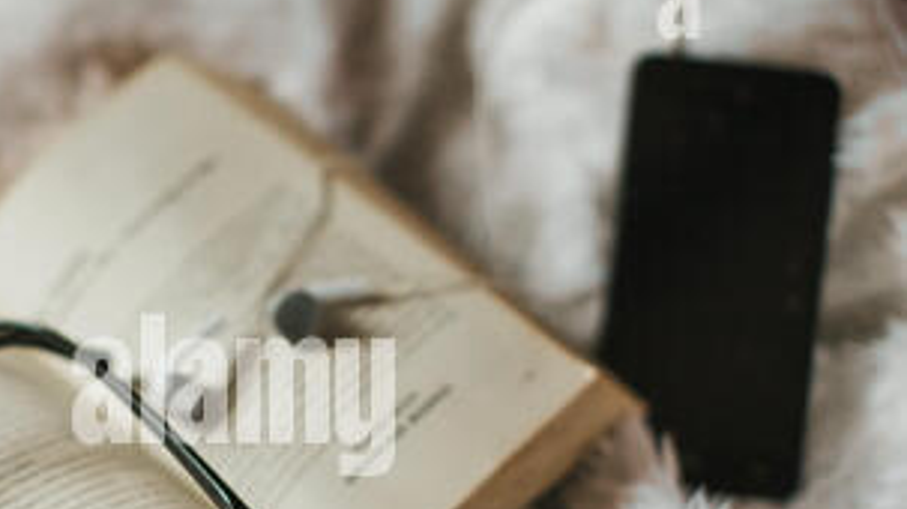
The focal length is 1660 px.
Query: how far apart the open book near column 25, row 462 and the book page near column 217, row 276
[metres] Return JSON.
Result: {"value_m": 0.085}
Query: Would you say the open book lies more than 0.9 metres from where the camera is? Return JSON.
Result: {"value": false}
Query: What's the camera depth reading for the smartphone? [metres] Return JSON.
Result: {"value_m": 0.484}
Query: So how far away from us is the book page near column 217, row 276 in this picture? [metres] Return JSON.
Result: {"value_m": 0.479}
Query: Tell me the distance from the viewpoint to the white earbud near column 315, row 306. [metres] Return JSON.
Result: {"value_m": 0.461}
Query: Camera distance of the surface at column 552, row 387? [metres] Return JSON.
Result: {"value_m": 0.452}
